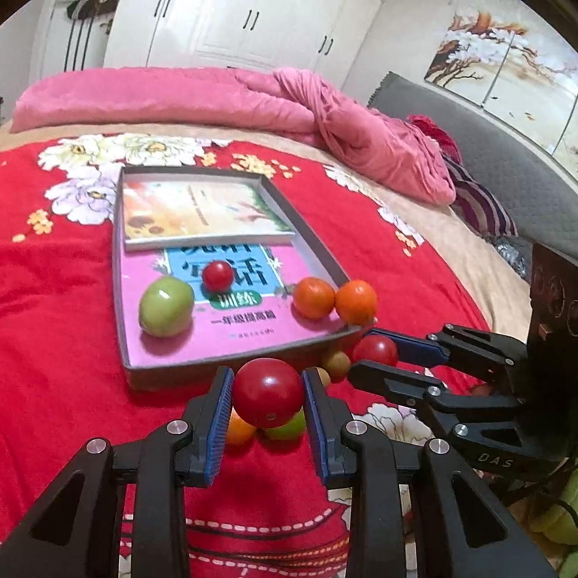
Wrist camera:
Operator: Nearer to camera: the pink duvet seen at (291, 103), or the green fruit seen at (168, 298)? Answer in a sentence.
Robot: Between the pink duvet seen at (291, 103) and the green fruit seen at (168, 298), the lens is nearest to the green fruit.
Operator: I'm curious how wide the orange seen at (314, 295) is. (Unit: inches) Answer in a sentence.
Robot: Measured across, the orange seen at (314, 295) comes to 1.6in.
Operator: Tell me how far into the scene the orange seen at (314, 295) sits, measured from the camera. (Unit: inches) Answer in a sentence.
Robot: The range from the camera to the orange seen at (314, 295) is 9.8in.
